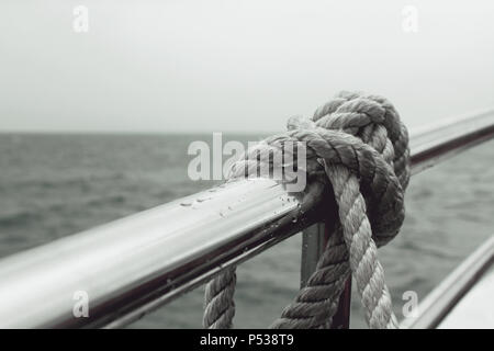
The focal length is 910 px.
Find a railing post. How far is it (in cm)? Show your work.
Location: (310, 265)
Endpoints: (307, 228), (346, 328)
Size in the image = sqrt((346 - 307)^2 + (328 - 228)^2) = 107 px
Actual size ≈ 7.7 cm
Distance = focal length * actual size / size in the image = 910 * 7.7 / 107 = 65.5 cm
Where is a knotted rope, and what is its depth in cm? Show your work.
Location: (361, 206)
Endpoints: (298, 327), (379, 97)
Size in the image = sqrt((379 - 298)^2 + (327 - 97)^2) = 244 px
Actual size ≈ 16.5 cm
Distance = focal length * actual size / size in the image = 910 * 16.5 / 244 = 61.5 cm
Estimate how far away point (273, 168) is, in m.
0.583
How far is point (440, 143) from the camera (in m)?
0.791
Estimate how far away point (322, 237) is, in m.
0.643
